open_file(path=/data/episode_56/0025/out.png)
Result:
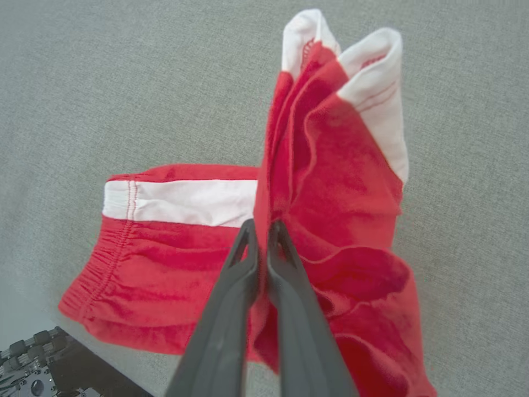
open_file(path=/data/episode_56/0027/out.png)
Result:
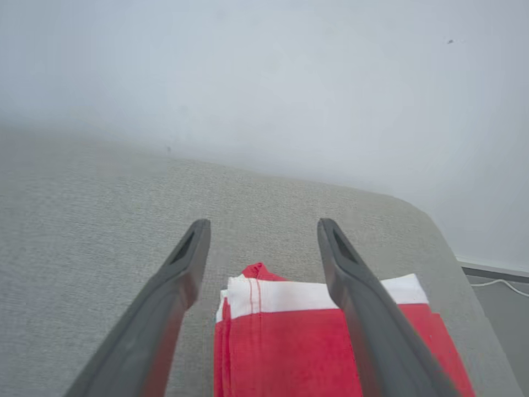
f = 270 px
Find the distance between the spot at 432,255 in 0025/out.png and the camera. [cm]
Looks like 17.5 cm.

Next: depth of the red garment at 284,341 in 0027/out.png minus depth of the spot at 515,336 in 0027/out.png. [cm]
Close to -52.9 cm.

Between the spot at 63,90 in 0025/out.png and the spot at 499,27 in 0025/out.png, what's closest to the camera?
Closer: the spot at 499,27 in 0025/out.png

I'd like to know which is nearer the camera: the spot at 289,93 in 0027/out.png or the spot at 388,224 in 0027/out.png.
It's the spot at 388,224 in 0027/out.png.

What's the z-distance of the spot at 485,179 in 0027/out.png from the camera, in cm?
The camera is 53.2 cm from the spot at 485,179 in 0027/out.png.

